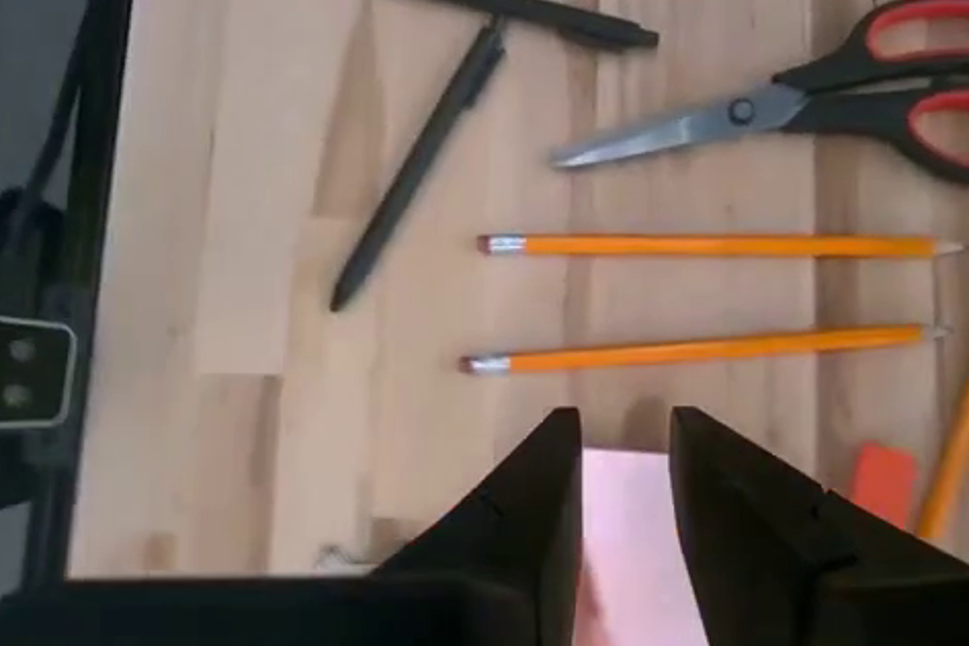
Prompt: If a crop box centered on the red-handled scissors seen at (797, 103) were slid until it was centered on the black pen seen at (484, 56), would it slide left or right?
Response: left

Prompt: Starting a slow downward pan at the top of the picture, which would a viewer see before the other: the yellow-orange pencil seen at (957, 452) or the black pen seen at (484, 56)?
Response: the black pen

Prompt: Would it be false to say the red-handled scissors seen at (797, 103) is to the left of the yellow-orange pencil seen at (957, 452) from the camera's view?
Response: no

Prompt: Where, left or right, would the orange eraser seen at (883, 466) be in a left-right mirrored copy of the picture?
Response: left

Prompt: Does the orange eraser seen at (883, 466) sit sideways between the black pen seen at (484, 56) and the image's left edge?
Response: no

